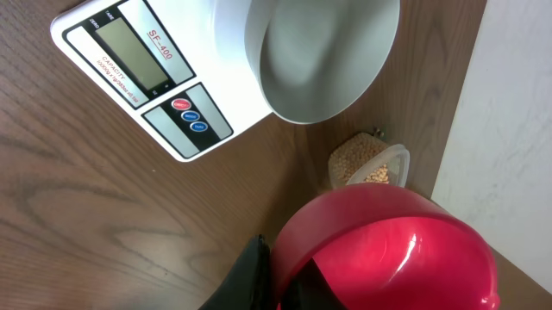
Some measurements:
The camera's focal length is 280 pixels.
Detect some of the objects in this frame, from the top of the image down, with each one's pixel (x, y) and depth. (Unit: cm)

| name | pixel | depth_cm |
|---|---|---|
| white bowl | [310, 60] | 24.6 |
| white digital kitchen scale | [195, 75] | 22.0 |
| clear plastic container | [364, 158] | 39.3 |

